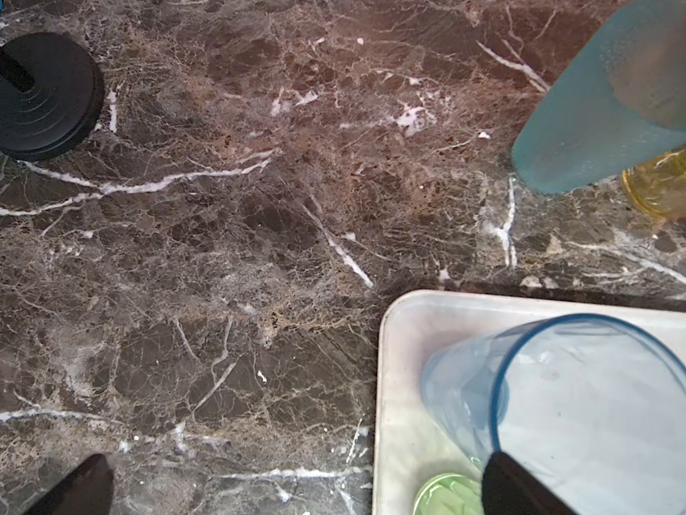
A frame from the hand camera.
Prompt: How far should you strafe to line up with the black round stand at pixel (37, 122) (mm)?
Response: left: 220 millimeters

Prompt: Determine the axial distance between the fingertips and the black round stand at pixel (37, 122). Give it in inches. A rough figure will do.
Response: 11 inches

